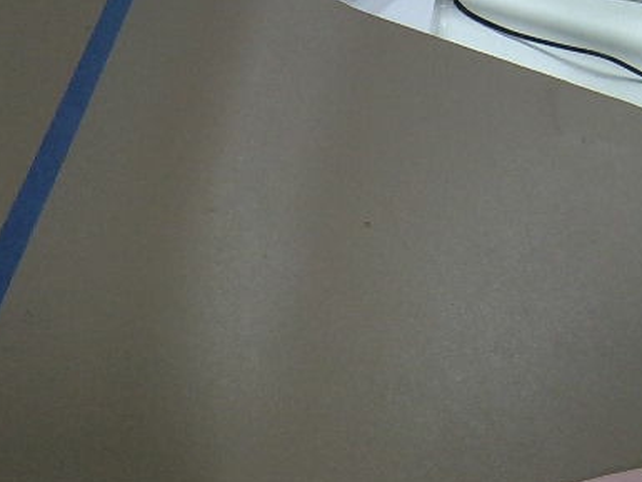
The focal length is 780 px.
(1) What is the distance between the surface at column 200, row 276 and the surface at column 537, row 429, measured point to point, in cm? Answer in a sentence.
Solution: The surface at column 200, row 276 and the surface at column 537, row 429 are 13.3cm apart.
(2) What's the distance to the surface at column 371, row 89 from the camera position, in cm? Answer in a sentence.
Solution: Measured from the camera, the surface at column 371, row 89 is 34.4cm away.
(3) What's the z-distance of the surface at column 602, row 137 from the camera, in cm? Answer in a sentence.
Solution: The surface at column 602, row 137 sits 37.0cm from the camera.
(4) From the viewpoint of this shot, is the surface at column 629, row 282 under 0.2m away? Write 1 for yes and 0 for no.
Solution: 0
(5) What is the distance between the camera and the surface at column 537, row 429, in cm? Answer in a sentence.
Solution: The z-distance from the camera to the surface at column 537, row 429 is 28.0cm.
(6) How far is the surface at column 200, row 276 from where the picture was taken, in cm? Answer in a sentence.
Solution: The estimated depth of the surface at column 200, row 276 from the camera is 27.3cm.
